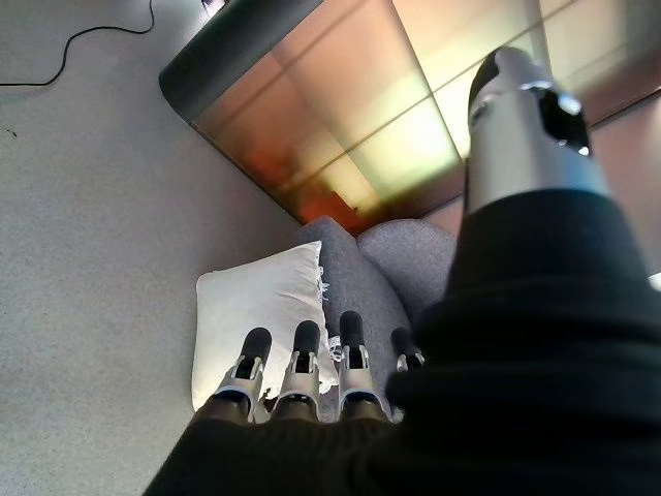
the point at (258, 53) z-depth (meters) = 1.18
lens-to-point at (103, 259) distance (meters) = 0.79
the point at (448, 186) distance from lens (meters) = 1.76
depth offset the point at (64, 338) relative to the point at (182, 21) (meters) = -0.99
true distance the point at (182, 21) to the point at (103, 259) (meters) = 1.52
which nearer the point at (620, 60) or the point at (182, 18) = point at (620, 60)
